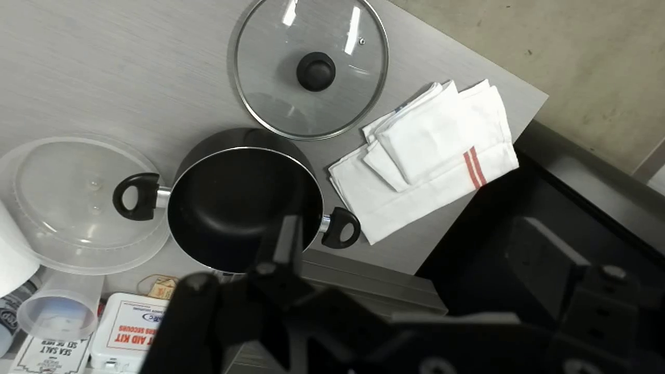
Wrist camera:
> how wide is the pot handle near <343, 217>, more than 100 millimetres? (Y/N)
N.
